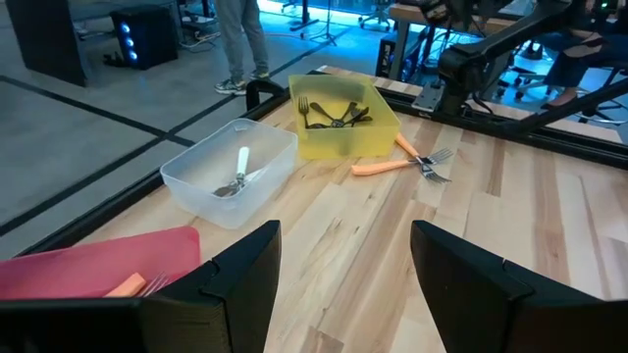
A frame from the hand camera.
**do i go right to grab the orange handle at <369, 170>? Return a boolean.**
true

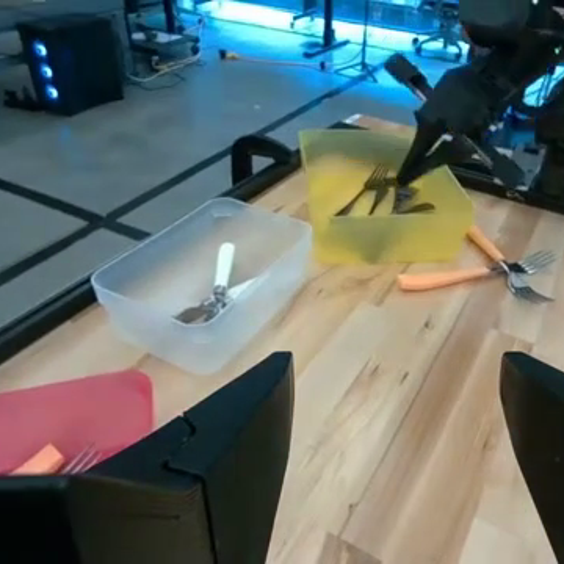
**do i go right to grab the orange handle at <414, 282>? Return a boolean.**
true

